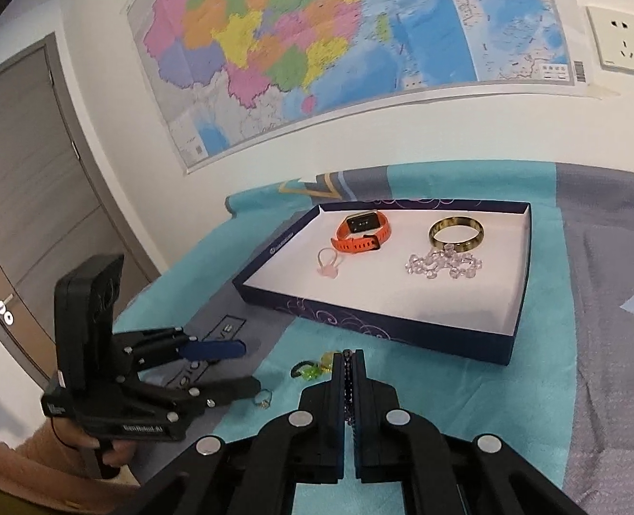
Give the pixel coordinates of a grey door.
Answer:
(18, 198)

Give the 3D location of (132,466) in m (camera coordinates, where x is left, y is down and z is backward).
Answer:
(0.188, 0.192, -0.187)

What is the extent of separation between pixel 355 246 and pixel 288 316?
11.0cm

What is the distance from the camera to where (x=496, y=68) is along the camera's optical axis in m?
0.26

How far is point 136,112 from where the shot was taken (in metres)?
0.76

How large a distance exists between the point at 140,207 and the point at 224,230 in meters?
0.88

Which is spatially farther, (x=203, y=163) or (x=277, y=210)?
(x=203, y=163)

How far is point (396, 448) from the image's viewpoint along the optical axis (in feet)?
0.21

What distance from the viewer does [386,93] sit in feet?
1.23

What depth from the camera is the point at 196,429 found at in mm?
210

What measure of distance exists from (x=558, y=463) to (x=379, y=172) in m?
0.43

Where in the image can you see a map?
(343, 31)

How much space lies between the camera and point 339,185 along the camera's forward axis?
1.627 feet

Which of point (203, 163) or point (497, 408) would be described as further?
point (203, 163)

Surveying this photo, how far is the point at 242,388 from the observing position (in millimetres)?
187

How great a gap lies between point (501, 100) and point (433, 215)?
19.0cm

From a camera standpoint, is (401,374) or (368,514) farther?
(401,374)

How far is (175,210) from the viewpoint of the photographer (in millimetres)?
987

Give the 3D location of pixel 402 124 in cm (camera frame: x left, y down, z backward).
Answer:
(-12.2, -20.1, -39.1)
